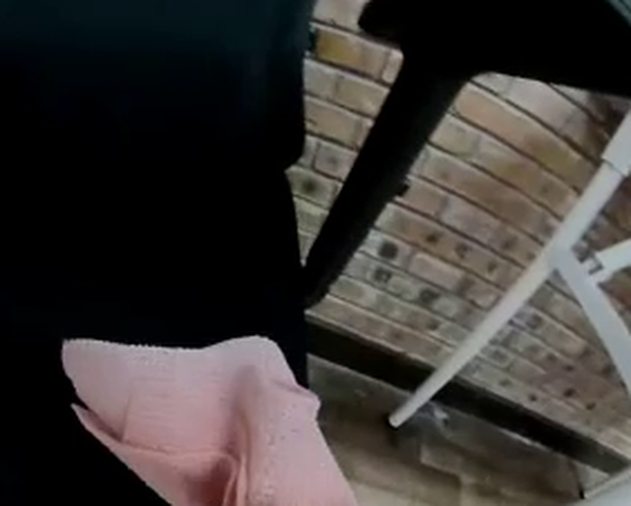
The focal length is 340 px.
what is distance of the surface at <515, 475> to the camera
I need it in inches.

29.5 inches

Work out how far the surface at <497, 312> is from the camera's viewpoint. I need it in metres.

0.556 metres

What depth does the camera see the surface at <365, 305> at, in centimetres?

78.5 centimetres

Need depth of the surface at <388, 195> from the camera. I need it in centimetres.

27.2 centimetres

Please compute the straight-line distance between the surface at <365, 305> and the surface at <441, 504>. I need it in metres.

0.497 metres

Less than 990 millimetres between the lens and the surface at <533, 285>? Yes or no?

yes

